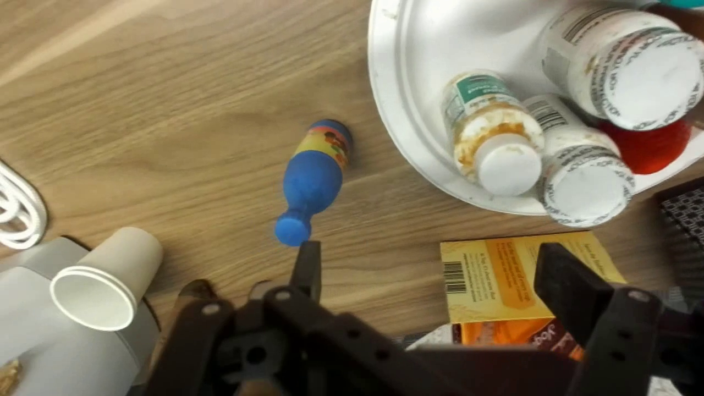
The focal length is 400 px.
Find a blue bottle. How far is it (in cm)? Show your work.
Position in the image: (319, 161)
Edges: (285, 174), (338, 192)
Apparent size = √((338 − 285)² + (192 − 174)²) = 56 px
Physical size ≈ 3.0 cm
Distance = focal length × physical size / apparent size = 400 × 3.0 / 56 = 21.4 cm
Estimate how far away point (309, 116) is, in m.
0.27
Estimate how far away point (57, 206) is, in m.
0.34
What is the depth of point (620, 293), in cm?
11.8
